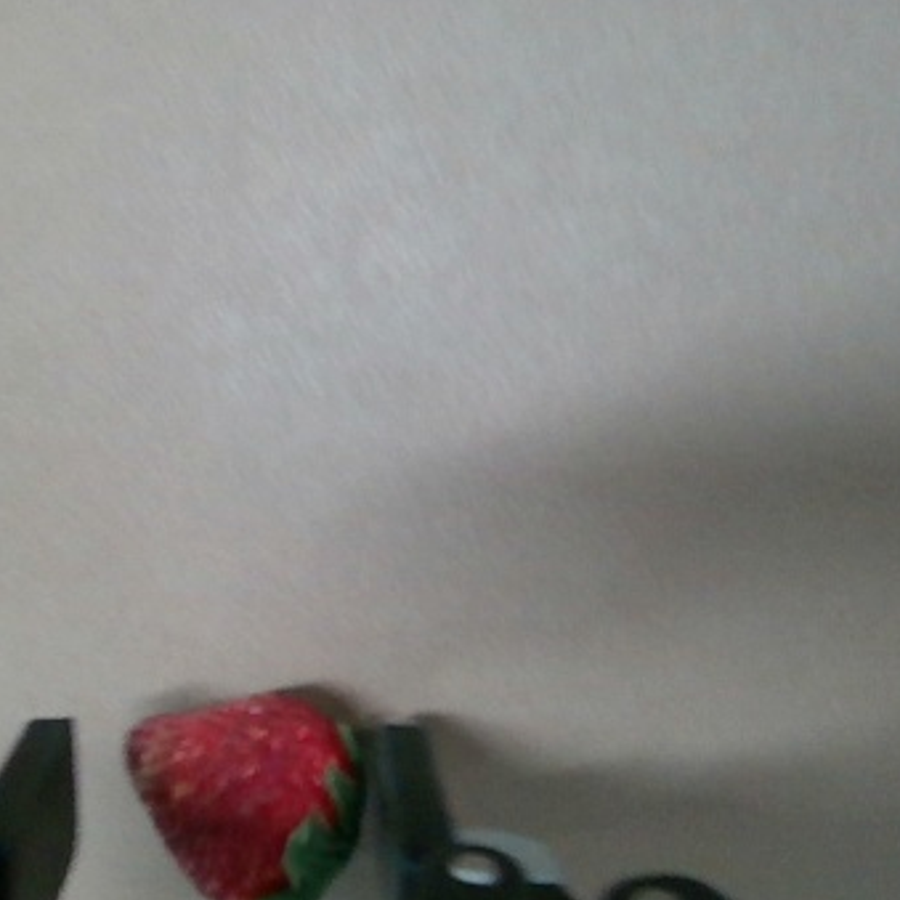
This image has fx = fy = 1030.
How far apart sideways are the gripper tips and the red strawberry at (248, 784), and in what direction?
Right 0.3 centimetres
From where this photo was taken, how far away is the red strawberry at (248, 784)?
(A) 14.8 centimetres (B) 7.2 centimetres (C) 3.5 centimetres (D) 1.7 centimetres
A
